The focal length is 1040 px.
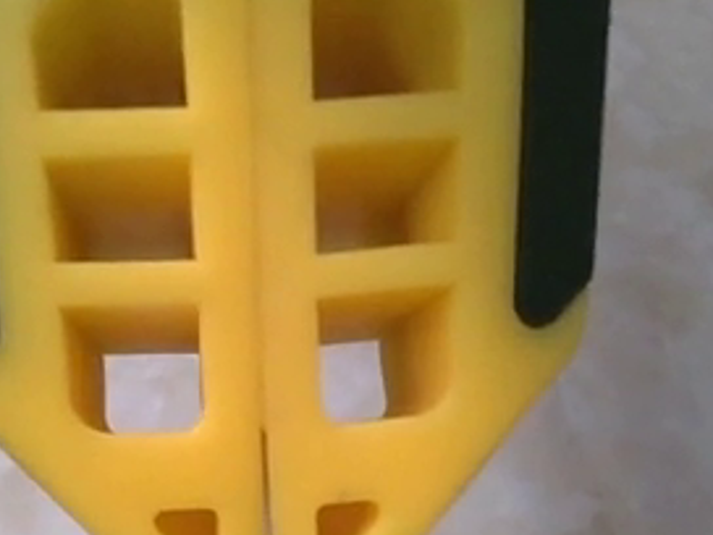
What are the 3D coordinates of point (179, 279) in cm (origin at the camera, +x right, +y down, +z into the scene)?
(-1.3, 0.1, 7.5)

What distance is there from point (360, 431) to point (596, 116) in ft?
0.095

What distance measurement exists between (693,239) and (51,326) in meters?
0.342

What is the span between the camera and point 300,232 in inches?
3.00

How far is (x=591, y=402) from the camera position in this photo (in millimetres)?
338

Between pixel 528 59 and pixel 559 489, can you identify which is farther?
pixel 559 489

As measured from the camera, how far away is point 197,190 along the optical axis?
7.4 cm

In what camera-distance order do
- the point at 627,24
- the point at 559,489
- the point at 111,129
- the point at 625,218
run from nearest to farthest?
the point at 111,129
the point at 559,489
the point at 625,218
the point at 627,24

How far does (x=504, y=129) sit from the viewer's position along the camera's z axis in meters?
0.078

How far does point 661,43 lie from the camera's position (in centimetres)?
45.2

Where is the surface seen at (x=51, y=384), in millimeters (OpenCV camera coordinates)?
(-23, 9, 75)

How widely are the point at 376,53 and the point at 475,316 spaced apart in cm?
2.3

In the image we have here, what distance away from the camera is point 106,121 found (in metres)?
0.072

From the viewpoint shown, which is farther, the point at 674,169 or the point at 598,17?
the point at 674,169

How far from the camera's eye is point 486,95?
0.077 m

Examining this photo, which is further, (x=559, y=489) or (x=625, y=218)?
(x=625, y=218)

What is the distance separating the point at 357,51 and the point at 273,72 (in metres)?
0.014

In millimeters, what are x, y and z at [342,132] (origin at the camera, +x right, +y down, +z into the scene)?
(-1, -10, 76)

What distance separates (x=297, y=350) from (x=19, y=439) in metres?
0.022

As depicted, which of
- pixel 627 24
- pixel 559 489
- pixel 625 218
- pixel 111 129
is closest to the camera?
pixel 111 129

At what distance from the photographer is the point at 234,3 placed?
0.073 metres

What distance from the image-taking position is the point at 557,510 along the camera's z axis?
12.31 inches
